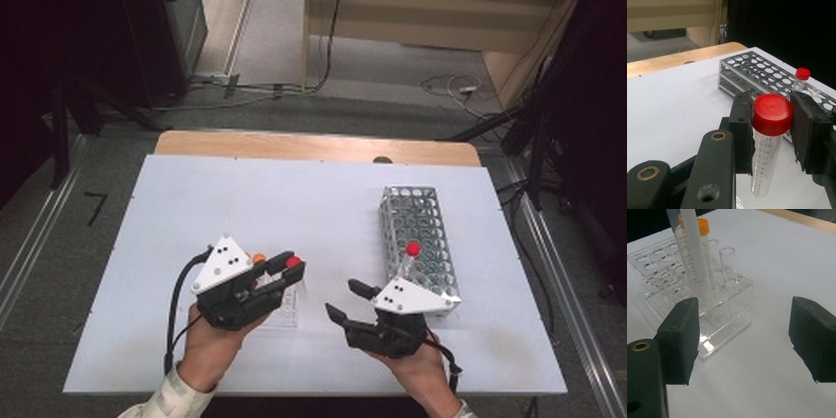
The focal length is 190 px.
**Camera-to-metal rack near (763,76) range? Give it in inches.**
14.7

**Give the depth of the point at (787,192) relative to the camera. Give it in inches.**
10.6

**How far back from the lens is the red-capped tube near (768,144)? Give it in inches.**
4.1

